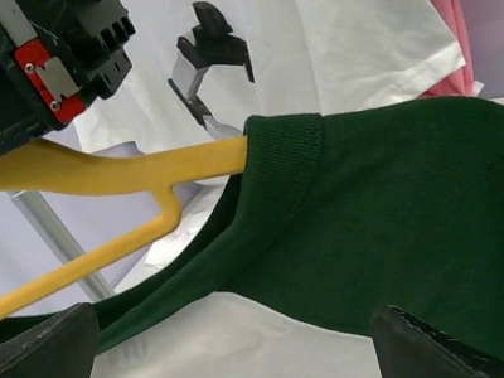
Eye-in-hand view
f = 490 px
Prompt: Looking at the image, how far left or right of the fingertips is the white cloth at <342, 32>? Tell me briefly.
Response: Looks like 7.8 centimeters to the right.

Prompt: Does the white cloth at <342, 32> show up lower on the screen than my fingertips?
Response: No.

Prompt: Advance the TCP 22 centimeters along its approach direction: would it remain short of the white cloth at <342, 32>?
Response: Yes.

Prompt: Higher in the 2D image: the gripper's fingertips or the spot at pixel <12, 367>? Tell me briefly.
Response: The gripper's fingertips are higher in the 2D image.

